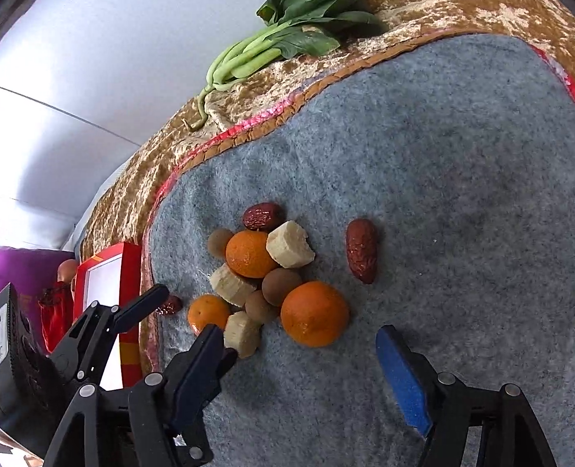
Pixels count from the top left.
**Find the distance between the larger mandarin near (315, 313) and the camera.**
About 0.117 meters.

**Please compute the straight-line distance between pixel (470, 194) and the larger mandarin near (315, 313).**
About 0.101 meters.

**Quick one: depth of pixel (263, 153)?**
About 0.178 meters.

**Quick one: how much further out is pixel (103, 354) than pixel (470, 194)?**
About 0.027 meters.

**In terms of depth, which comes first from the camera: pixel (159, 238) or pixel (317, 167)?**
Pixel (317, 167).

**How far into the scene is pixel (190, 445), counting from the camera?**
About 0.092 meters.

